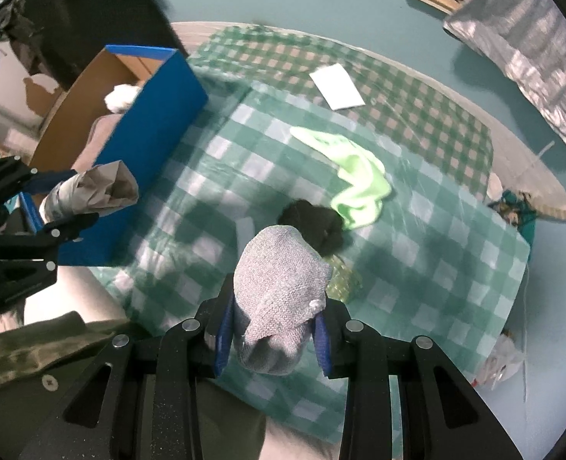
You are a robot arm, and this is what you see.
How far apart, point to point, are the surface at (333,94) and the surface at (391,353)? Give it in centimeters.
Around 72.1 cm.
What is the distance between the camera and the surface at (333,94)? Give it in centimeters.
Looks like 62.0 cm.
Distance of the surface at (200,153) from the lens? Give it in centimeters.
It's roughly 29.1 cm from the lens.
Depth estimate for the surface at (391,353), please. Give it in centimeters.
Close to 6.7 cm.
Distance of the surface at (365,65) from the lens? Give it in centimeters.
Roughly 60.0 cm.
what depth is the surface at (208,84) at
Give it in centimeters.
The camera is 30.7 cm from the surface at (208,84).
